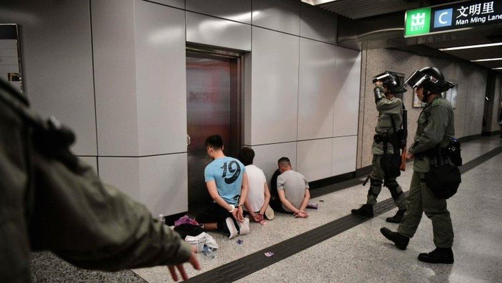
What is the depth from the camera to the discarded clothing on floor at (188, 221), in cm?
362.7
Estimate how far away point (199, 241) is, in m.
3.29
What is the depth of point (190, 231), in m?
3.40
